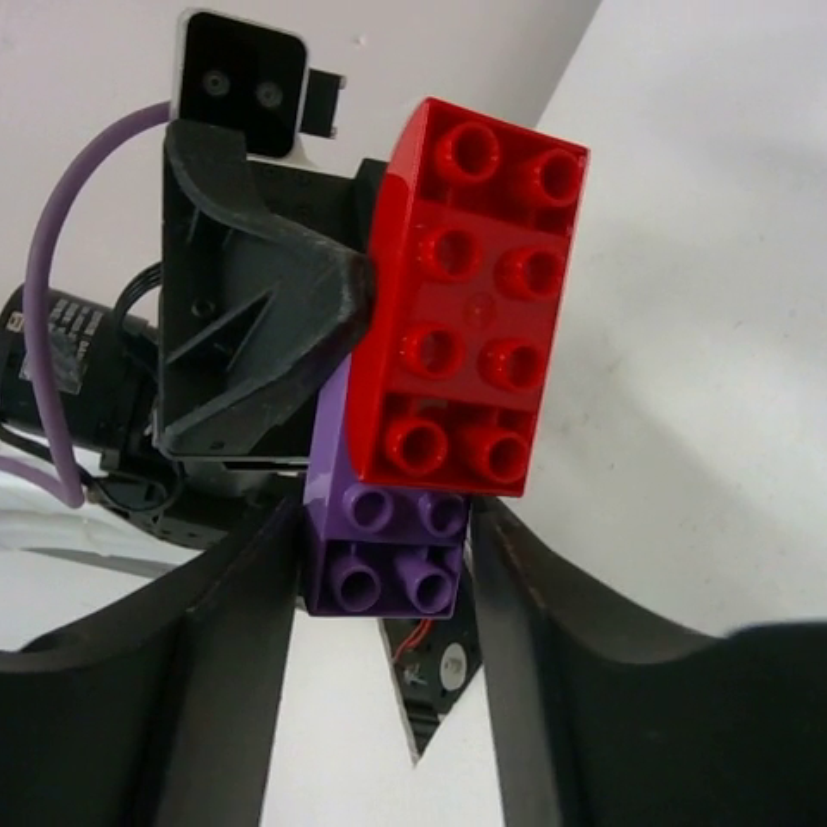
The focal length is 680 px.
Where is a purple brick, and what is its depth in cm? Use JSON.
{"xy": [350, 578], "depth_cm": 13.7}
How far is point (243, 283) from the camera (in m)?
0.172
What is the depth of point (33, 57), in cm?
54.6
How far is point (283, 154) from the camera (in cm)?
24.7
